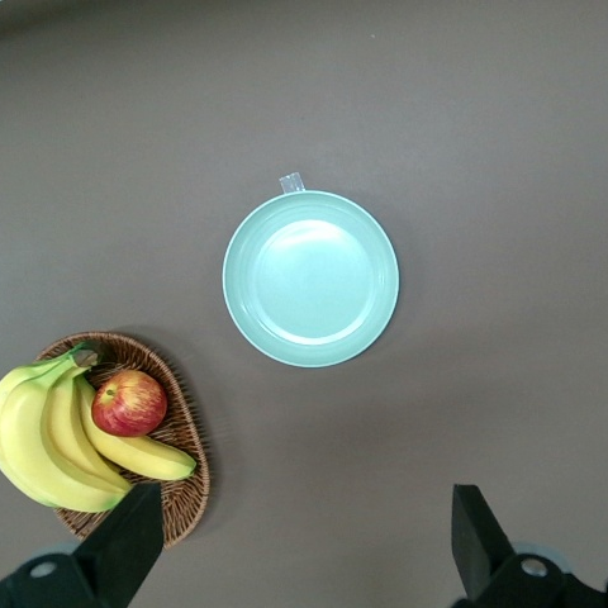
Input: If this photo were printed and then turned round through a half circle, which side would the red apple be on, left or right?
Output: right
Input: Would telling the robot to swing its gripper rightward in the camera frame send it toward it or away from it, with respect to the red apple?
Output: away from it
